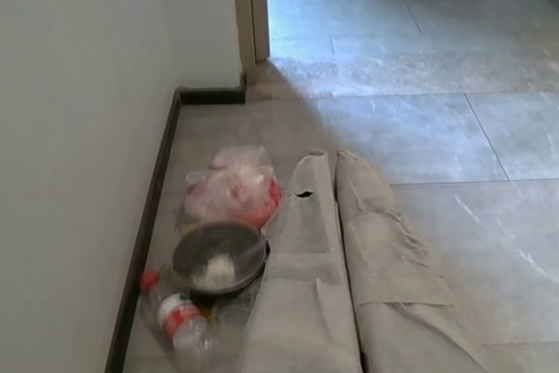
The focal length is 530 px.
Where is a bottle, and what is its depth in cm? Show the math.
Location: (181, 319)
Edges: (161, 327), (198, 310)
Size in pixels = √((198 − 161)² + (327 − 310)²) = 41 px
True size ≈ 6.4 cm
Distance from the camera = focal length × true size ÷ size in pixels = 530 × 6.4 ÷ 41 = 82.7 cm
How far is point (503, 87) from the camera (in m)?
1.464
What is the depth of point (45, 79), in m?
0.635
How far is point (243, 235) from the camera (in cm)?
95.9
